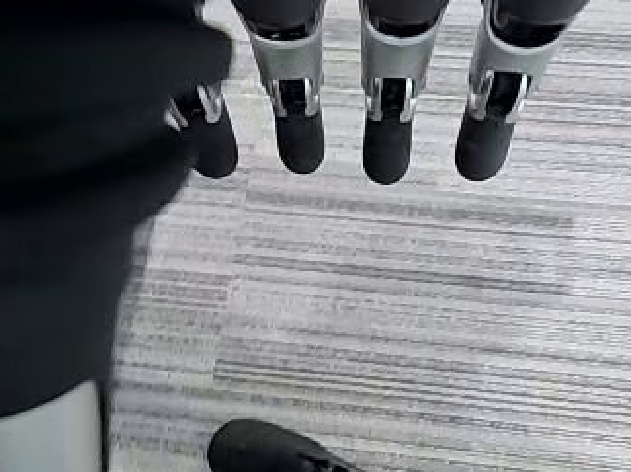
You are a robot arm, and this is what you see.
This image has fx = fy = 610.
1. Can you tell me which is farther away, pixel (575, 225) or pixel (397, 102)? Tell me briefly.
pixel (575, 225)
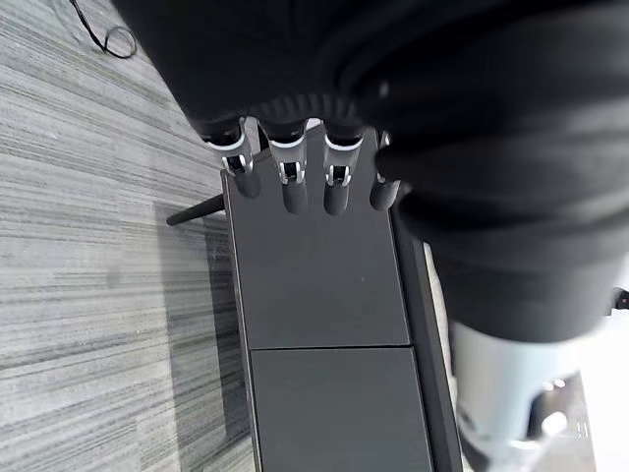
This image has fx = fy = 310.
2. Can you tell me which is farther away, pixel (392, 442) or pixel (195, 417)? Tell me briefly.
pixel (195, 417)
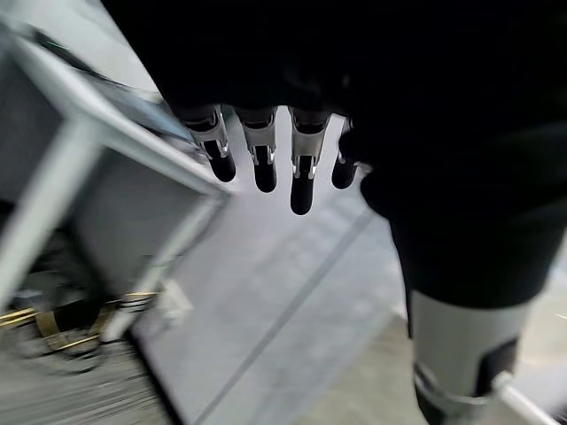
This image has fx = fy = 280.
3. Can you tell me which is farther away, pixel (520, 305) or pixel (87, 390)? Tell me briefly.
pixel (87, 390)
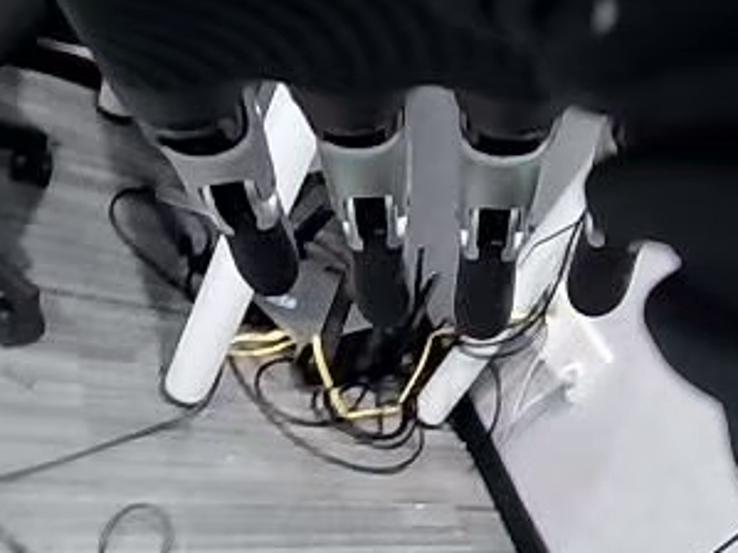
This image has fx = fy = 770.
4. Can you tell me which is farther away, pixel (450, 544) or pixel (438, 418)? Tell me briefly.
pixel (438, 418)
